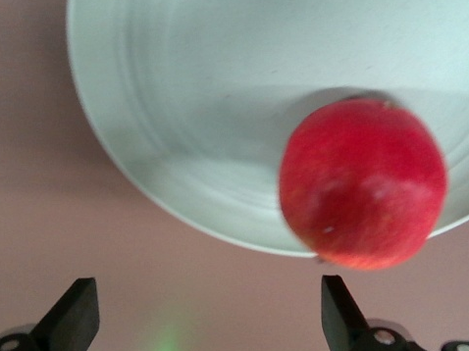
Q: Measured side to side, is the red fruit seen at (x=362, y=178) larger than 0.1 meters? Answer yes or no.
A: No.
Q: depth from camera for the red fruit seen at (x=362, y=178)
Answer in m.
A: 0.163
